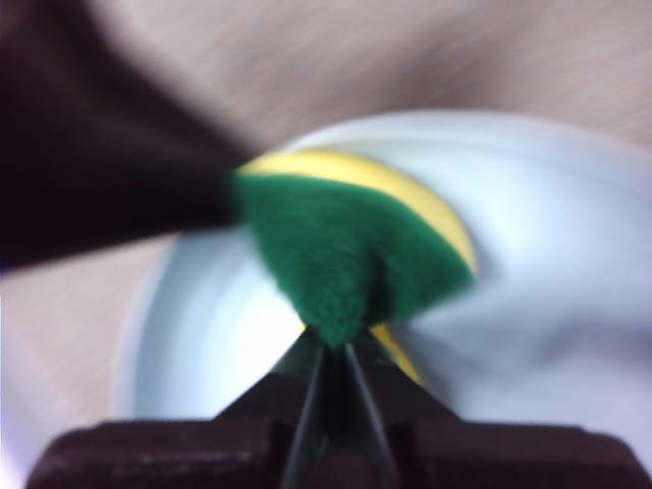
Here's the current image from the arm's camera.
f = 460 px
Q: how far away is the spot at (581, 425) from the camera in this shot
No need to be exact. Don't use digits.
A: eight inches
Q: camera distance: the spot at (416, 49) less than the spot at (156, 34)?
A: yes
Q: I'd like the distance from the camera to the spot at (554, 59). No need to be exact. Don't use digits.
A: ten inches
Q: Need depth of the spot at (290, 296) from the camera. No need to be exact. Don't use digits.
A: six inches
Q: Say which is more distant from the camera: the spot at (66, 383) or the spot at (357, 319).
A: the spot at (66, 383)
